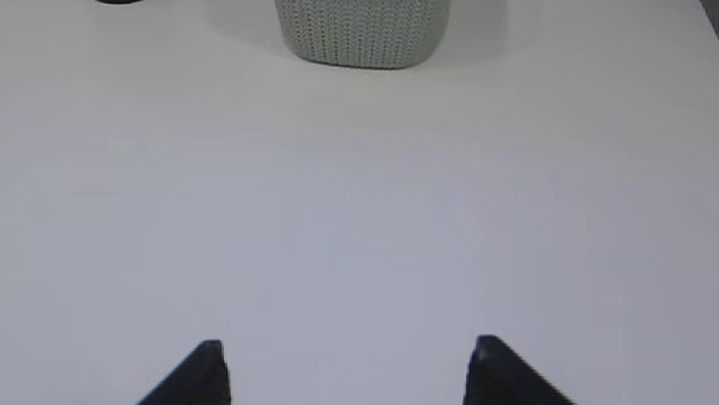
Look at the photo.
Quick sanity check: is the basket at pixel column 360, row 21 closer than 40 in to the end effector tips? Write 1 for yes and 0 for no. 1
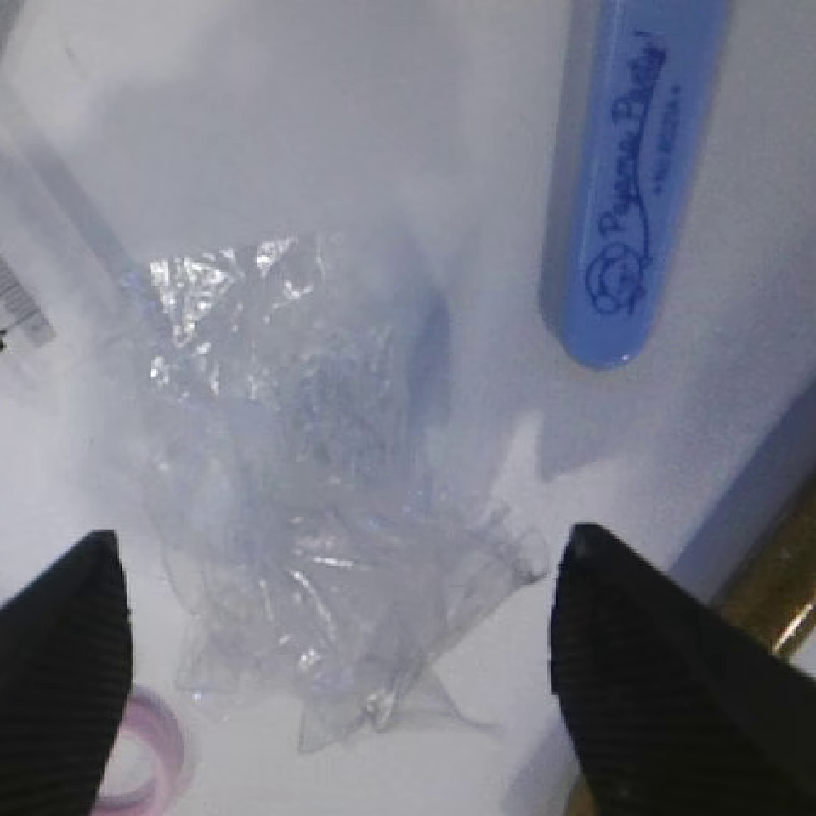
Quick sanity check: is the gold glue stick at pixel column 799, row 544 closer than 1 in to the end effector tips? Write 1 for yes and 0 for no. 0
